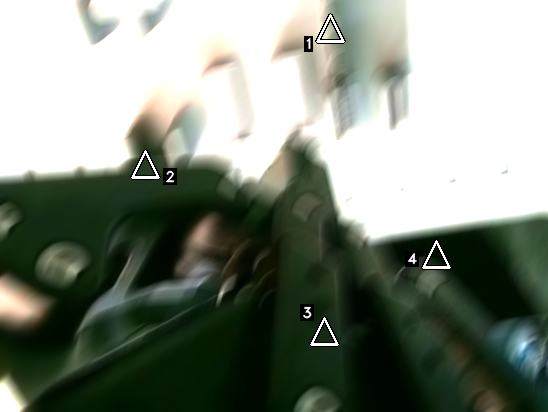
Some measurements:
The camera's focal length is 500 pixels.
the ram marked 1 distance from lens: 31.4 centimeters
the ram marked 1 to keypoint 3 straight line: 26.8 centimeters
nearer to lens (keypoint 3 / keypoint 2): Keypoint 3
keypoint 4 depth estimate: 127.3 centimeters
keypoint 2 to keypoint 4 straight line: 125.4 centimeters
